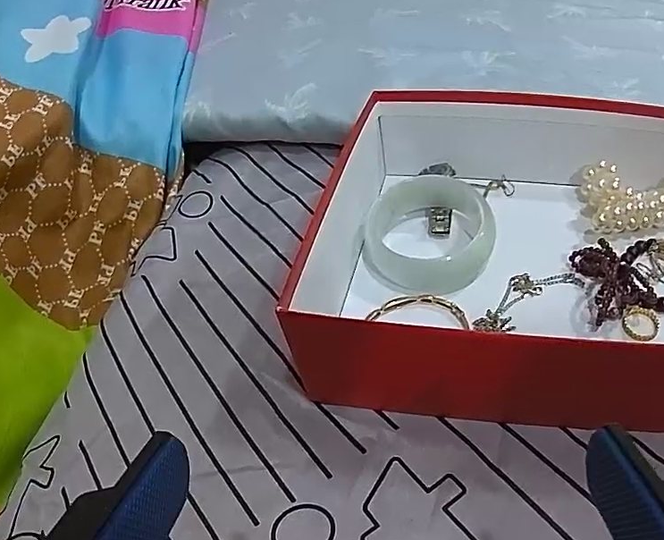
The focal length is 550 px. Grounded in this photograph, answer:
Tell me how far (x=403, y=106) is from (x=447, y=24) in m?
0.18

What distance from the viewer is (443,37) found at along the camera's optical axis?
1.406 ft

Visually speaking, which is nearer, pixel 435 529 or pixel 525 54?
pixel 435 529

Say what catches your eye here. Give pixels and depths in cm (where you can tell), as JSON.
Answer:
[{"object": "thin gold bangle", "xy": [416, 310]}, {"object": "dark purple bead bracelet", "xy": [634, 279]}, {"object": "pearl strand", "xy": [647, 200]}, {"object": "gold ring", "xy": [640, 324]}, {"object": "pale blue quilt", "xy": [562, 11], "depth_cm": 45.6}, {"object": "pale green bangle", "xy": [430, 234]}]

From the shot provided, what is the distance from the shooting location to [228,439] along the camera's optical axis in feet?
0.79

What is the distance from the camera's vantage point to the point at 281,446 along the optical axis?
0.24 metres

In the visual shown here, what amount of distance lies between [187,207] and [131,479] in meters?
0.29

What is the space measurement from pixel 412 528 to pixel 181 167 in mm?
308

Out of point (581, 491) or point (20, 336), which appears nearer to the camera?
point (581, 491)

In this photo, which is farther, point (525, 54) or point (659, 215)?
point (525, 54)

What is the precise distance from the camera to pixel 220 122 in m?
0.39

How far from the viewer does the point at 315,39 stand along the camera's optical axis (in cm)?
45.5

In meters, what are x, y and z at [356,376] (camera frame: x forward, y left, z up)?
(0.226, -0.010, -0.044)

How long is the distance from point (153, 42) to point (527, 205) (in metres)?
0.34

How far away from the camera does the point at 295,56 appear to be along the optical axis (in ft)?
1.42

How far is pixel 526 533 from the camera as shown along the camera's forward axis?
19.1cm

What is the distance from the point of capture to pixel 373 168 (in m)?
0.33

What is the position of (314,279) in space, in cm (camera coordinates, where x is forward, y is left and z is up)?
(24.6, 0.8, -0.4)
